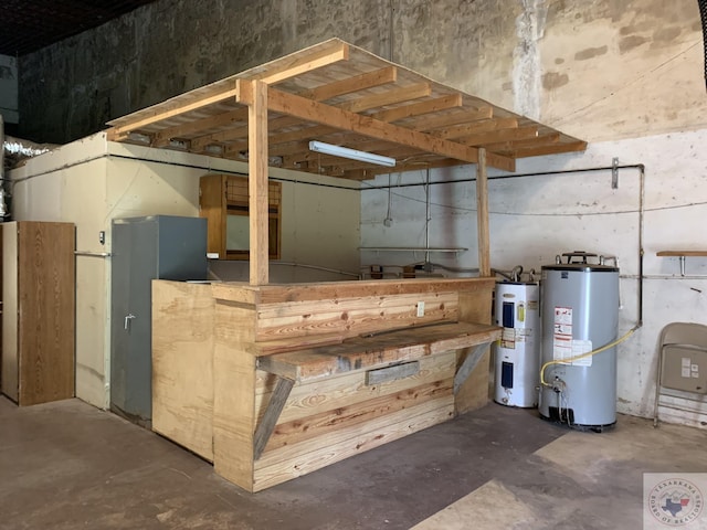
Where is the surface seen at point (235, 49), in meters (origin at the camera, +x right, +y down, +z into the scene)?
(-1.74, -3.20, 7.56)

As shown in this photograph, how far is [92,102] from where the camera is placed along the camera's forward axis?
362 inches

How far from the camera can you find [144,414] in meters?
4.05

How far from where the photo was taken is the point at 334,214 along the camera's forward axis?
6.55 meters

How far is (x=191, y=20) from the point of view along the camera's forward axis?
807 cm

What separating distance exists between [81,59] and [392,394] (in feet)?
29.8

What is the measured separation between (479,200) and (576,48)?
5.45ft

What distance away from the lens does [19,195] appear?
19.7 feet

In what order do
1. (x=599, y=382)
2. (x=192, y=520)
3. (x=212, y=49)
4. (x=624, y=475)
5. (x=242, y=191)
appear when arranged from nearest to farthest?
(x=192, y=520), (x=624, y=475), (x=599, y=382), (x=242, y=191), (x=212, y=49)

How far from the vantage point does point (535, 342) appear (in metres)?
4.68

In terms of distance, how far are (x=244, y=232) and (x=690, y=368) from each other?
424 centimetres

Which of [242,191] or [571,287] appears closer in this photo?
[571,287]

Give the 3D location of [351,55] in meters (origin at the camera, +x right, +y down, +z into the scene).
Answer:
(-0.01, -1.12, 2.74)

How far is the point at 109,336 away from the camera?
450 cm

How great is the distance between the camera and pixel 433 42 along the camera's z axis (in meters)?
5.70

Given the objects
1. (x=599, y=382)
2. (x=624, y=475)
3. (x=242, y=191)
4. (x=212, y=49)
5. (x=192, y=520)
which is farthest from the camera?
(x=212, y=49)

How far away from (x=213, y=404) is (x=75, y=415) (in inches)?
71.2

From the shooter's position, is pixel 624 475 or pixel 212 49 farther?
pixel 212 49

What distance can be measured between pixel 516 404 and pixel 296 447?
93.7 inches

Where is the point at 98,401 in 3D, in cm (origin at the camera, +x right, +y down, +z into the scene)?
(-227, 121, 454)

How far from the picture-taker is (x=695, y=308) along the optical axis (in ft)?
13.8

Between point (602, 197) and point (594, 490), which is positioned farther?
point (602, 197)

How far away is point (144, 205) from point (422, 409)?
306 cm
